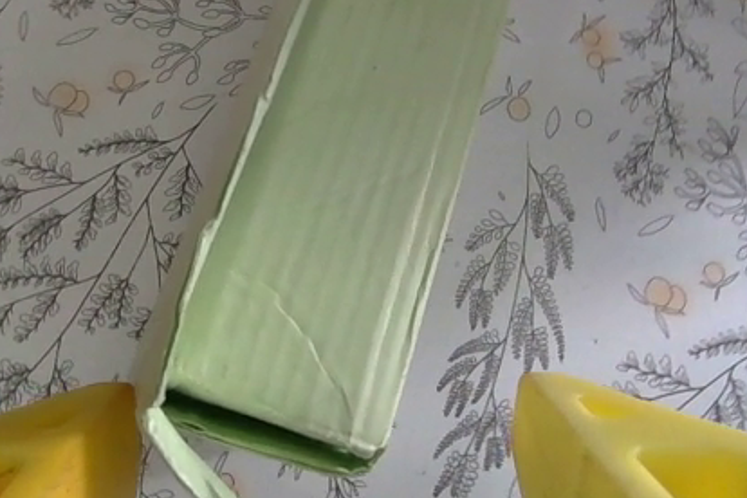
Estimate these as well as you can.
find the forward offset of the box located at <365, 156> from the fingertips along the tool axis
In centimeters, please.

Roughly 4.1 centimeters.

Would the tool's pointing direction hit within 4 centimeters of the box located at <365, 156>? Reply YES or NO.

YES

